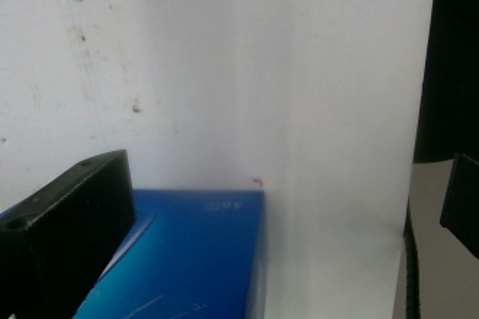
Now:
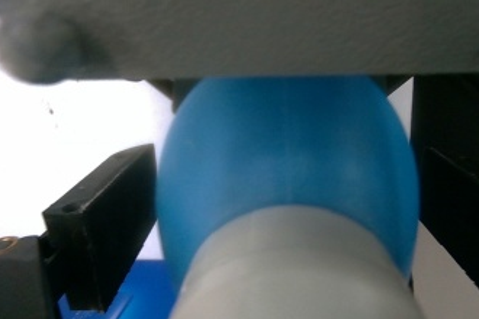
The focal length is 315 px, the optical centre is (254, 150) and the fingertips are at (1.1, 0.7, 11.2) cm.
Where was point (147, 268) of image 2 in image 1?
[167, 200]
